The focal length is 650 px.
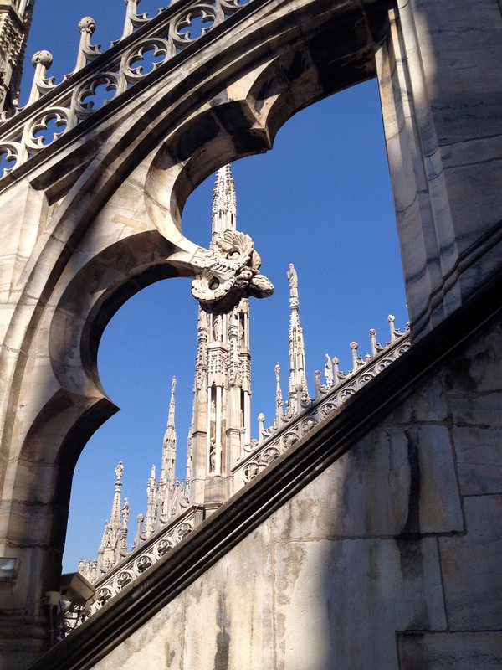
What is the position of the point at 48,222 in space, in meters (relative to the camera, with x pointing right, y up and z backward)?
(-1.52, 0.84, -4.85)

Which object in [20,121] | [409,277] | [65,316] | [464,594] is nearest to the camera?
[464,594]

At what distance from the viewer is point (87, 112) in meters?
5.25

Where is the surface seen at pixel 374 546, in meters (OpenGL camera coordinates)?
(0.47, -0.81, -2.47)

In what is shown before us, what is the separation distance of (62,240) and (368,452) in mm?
2999

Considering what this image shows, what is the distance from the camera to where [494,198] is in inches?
129

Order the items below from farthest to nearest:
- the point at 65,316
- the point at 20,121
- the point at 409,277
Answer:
the point at 20,121, the point at 65,316, the point at 409,277

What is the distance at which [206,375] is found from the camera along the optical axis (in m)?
18.5

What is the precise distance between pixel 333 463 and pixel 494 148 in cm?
195

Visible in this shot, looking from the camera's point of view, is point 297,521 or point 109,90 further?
point 109,90

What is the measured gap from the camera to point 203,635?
2.46m

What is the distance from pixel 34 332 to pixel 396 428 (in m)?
2.79

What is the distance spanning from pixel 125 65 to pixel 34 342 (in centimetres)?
249

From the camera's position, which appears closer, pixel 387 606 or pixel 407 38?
pixel 387 606

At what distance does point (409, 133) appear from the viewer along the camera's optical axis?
4.07m

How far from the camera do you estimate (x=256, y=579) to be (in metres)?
2.52

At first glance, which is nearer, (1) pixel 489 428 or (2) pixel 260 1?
(1) pixel 489 428

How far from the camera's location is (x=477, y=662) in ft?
7.21

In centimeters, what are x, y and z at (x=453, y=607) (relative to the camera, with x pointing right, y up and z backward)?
(72, -96, -229)

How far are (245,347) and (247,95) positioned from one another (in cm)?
1506

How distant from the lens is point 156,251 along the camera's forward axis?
15.7 feet

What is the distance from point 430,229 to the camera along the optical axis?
3.52 meters

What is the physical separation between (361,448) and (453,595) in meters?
0.64
